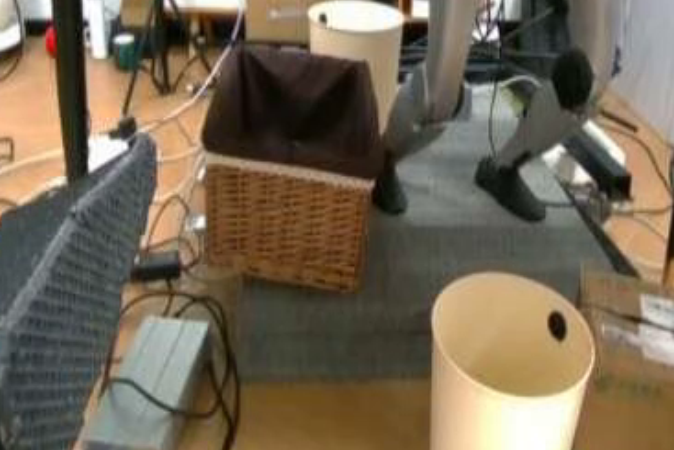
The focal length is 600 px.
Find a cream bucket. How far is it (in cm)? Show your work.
Location: (507, 405)
Opposite edges: (431, 408), (581, 410)
Size in the image = sqrt((581 - 431)**2 + (410 - 408)**2) = 150 px
Real size ~ 20.1 cm
Depth = focal length * real size / size in the image = 600 * 20.1 / 150 = 80.4 cm
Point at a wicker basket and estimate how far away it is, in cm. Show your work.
Location: (294, 175)
Opposite edges: (205, 213), (365, 236)
Size in the image = sqrt((365 - 205)**2 + (236 - 213)**2) = 162 px
Real size ~ 29.6 cm
Depth = focal length * real size / size in the image = 600 * 29.6 / 162 = 109.6 cm
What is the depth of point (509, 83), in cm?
208.6
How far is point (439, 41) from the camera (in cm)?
112.6
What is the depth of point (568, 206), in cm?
144.0
